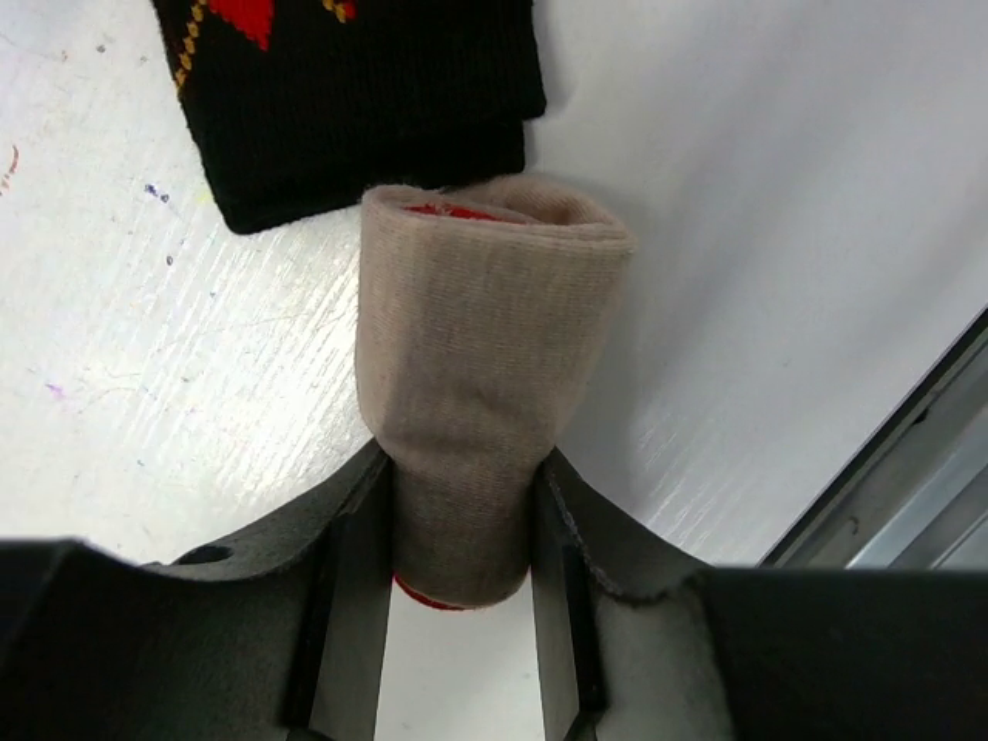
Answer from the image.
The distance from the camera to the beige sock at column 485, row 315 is 3.9 inches.
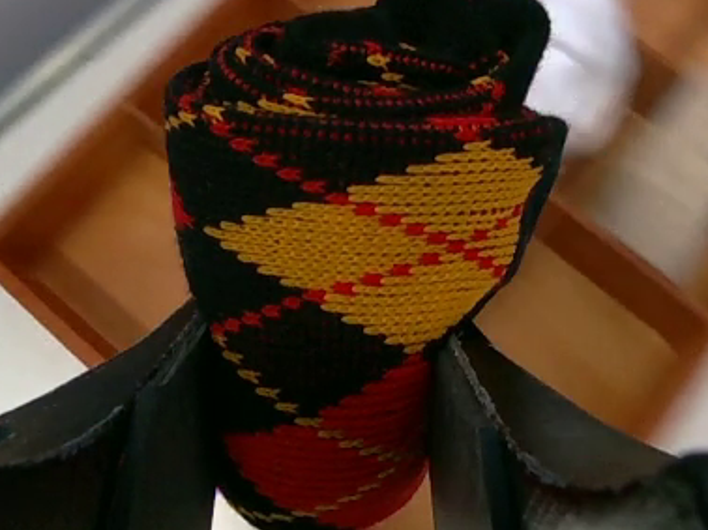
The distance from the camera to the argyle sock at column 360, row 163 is 3.8 inches.
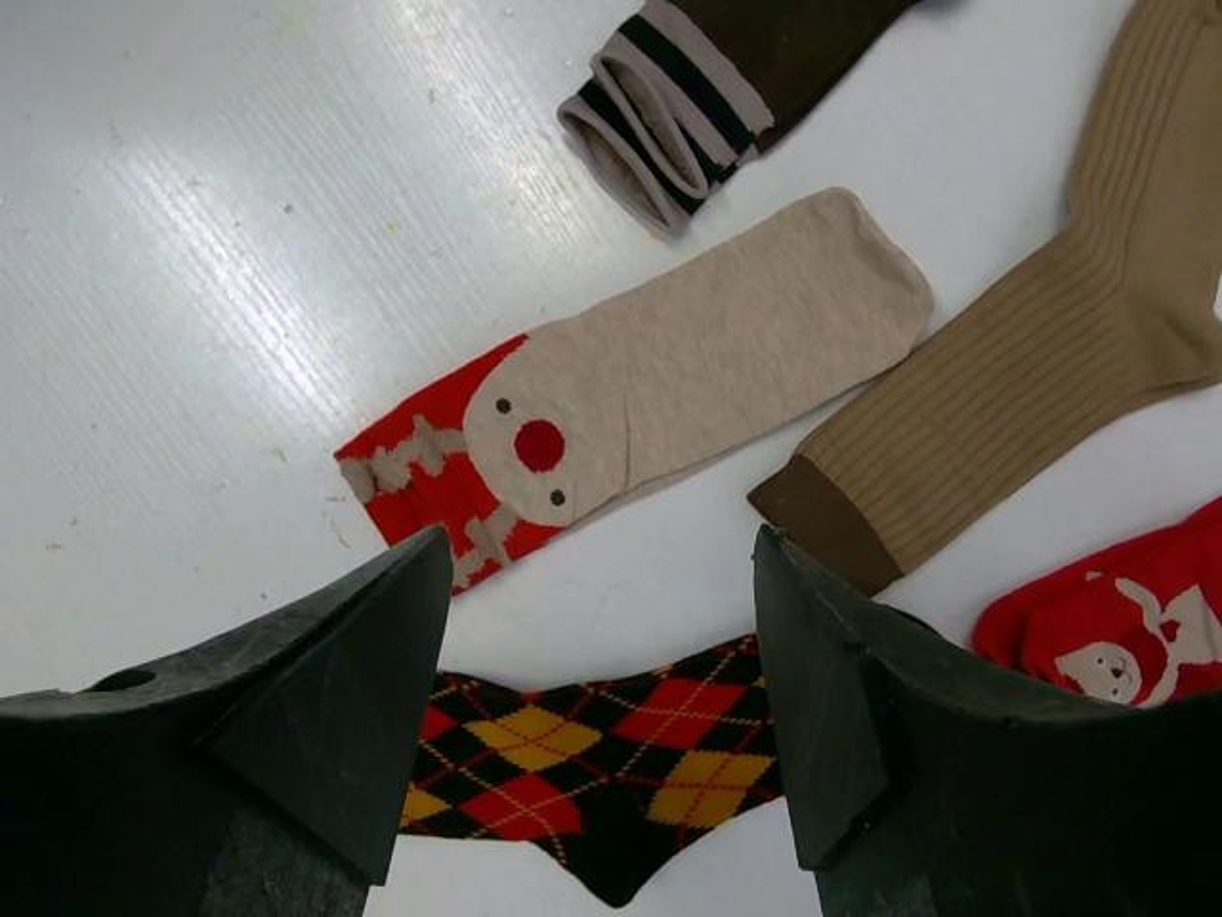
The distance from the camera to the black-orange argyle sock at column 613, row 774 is 13.0 inches.
